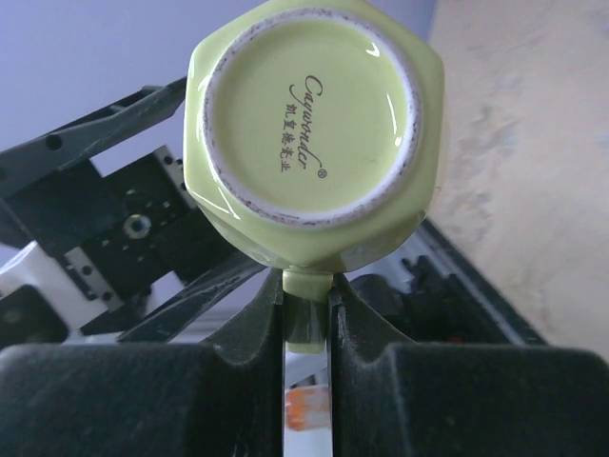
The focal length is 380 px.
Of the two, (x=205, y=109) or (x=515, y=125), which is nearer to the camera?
(x=205, y=109)

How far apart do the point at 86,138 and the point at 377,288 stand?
33.8 centimetres

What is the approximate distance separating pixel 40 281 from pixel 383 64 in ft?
0.78

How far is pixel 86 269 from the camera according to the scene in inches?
9.03

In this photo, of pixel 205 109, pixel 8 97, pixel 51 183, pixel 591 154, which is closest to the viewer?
pixel 205 109

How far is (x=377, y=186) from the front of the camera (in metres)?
0.09

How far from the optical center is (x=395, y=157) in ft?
0.29

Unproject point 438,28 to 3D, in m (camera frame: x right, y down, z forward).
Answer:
(0.185, -0.298, 0.536)

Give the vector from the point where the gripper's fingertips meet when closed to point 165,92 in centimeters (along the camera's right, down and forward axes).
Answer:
(-6.8, -8.3, 2.7)

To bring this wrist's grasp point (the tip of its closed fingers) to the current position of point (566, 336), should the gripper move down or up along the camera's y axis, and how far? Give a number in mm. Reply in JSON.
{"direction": "down", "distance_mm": 75}

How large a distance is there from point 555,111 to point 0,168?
0.42m

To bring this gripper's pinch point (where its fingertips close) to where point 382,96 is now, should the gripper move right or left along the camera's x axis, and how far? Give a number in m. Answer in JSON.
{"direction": "right", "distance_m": 0.018}

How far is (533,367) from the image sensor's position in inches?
1.48

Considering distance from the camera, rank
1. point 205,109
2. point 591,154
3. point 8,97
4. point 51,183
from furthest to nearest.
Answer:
point 8,97 → point 591,154 → point 51,183 → point 205,109

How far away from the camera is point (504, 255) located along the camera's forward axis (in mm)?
404

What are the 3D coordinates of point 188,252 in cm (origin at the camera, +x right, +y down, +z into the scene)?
(-8.2, 1.3, 25.2)

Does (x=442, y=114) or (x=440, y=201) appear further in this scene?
(x=440, y=201)

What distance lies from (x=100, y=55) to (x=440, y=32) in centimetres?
48.3

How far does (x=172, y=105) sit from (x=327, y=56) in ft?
0.41

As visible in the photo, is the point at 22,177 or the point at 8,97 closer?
the point at 22,177

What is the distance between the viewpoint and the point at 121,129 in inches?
7.36

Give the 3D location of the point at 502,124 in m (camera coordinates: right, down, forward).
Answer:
(0.211, -0.120, 0.406)

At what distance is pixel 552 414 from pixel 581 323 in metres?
0.35

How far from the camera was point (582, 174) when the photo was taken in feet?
1.02

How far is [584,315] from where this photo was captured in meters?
0.31

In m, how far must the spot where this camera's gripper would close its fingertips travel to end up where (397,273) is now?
0.51

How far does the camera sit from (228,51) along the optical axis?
8.6cm
